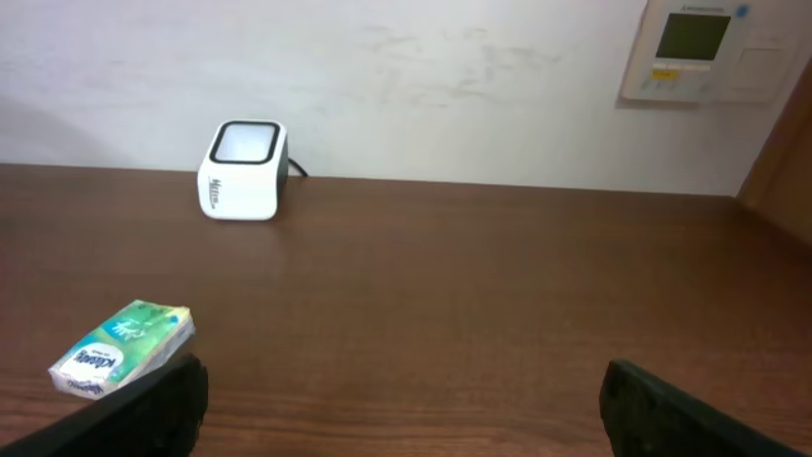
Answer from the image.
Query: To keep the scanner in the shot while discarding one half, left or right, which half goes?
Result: Right.
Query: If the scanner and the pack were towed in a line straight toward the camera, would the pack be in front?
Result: Yes.
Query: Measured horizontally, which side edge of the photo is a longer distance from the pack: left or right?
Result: Right.
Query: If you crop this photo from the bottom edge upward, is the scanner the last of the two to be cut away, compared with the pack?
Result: Yes.
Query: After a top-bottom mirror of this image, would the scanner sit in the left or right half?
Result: Left.
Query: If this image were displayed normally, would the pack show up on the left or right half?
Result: Left.
